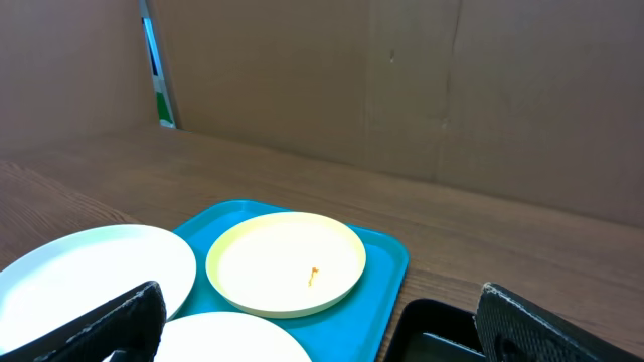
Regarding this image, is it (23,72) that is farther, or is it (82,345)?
(23,72)

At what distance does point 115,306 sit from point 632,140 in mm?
628

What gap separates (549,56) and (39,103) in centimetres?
108.8

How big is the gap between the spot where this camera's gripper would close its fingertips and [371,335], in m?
0.247

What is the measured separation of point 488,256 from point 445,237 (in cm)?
6.1

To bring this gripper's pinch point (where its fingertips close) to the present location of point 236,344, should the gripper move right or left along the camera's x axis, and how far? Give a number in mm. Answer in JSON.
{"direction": "left", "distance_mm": 75}

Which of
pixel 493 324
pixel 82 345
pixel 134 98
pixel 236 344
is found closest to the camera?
pixel 82 345

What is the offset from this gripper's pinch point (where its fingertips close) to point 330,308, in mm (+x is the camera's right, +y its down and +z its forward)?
(12, 99, 245)

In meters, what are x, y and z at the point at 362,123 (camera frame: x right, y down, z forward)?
(0.089, -0.115, 0.663)

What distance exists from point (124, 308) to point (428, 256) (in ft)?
1.315

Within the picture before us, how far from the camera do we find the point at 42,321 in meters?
0.305

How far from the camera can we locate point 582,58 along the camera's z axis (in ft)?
1.484

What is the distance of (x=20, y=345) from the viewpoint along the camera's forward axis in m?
0.284

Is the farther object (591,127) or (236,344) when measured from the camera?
(591,127)

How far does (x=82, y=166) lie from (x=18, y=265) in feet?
1.423

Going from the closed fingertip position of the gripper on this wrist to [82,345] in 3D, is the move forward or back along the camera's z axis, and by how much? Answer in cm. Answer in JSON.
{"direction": "back", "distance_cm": 3.2}

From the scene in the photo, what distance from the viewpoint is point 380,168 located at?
0.682 meters

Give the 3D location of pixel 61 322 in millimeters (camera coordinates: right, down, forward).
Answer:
(-244, 135, 307)

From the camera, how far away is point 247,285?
0.365 m

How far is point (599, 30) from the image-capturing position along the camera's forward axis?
43.2cm

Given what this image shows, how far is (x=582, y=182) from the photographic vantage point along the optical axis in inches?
20.00

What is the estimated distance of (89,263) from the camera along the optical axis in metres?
0.376

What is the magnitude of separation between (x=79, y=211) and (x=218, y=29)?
19.70 inches

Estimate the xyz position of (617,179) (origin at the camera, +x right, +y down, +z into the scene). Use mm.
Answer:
(445, -1, 483)

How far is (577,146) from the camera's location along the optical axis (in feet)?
1.617

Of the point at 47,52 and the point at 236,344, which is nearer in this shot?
the point at 236,344

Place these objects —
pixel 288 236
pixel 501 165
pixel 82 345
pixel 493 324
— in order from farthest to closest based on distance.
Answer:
pixel 501 165 > pixel 288 236 > pixel 493 324 > pixel 82 345
